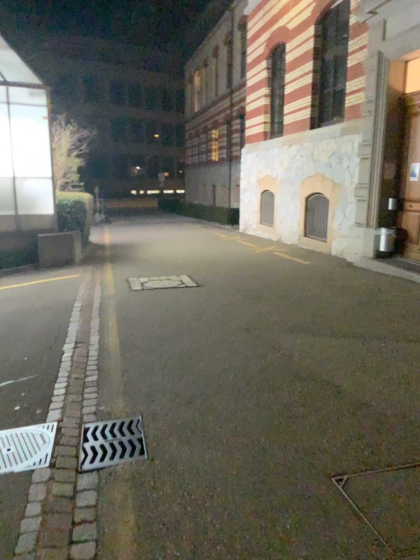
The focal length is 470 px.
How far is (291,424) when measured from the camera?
296 centimetres

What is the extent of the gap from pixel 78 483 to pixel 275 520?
104 cm

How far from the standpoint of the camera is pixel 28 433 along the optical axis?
2906 mm

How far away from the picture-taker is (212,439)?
2.81 m

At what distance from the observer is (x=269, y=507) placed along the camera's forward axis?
2.20 m

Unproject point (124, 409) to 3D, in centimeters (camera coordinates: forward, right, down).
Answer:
(325, -59, 94)

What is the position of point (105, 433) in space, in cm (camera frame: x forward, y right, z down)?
(293, -65, 100)

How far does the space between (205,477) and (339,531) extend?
72cm

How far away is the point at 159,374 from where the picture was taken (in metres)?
3.84

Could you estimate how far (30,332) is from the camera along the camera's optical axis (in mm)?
4879

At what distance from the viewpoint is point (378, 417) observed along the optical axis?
3.01 m

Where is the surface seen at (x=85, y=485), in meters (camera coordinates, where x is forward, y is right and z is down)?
(2.43, -0.64, 1.10)

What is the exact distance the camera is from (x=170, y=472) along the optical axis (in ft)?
8.19

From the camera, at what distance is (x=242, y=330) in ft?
16.3

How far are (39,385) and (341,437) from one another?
89.7 inches

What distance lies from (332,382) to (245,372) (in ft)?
2.30
